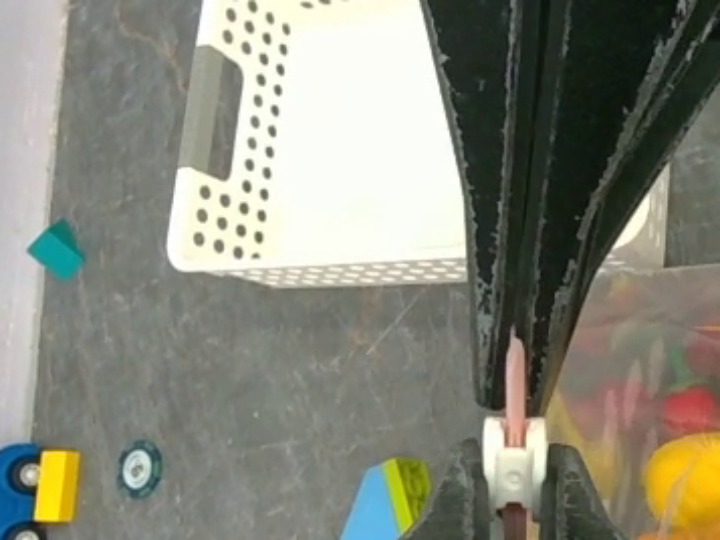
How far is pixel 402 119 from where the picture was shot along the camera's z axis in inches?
22.77

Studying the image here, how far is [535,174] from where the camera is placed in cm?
12.0

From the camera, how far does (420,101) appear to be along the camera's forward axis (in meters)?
0.573

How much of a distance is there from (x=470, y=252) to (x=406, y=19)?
1.617 ft

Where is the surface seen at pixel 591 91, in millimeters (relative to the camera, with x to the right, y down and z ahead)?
(30, -23, 111)

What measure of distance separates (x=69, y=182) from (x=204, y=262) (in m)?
0.271

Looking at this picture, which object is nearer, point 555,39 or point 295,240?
point 555,39

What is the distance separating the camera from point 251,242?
23.13 inches

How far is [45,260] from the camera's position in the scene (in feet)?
2.372

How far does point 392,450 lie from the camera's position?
52.2 cm

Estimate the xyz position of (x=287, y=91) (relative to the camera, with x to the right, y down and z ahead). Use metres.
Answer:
(-0.045, -0.119, 0.621)

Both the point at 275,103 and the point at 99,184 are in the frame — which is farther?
the point at 99,184

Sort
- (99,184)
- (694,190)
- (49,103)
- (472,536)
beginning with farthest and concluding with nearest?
(49,103) → (99,184) → (694,190) → (472,536)

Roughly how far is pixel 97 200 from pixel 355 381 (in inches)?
11.58

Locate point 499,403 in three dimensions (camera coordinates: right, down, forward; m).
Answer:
(0.023, 0.022, 0.141)

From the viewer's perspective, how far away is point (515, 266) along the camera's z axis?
128mm

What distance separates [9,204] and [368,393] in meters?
0.380

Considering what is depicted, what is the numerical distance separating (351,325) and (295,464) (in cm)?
9.5

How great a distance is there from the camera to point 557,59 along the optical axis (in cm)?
11.2

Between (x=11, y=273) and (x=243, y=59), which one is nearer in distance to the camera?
(x=243, y=59)

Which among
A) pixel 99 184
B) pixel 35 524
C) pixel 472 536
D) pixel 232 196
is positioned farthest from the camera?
pixel 99 184

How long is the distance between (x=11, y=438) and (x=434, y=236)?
38.7 centimetres

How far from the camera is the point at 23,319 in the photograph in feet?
2.437
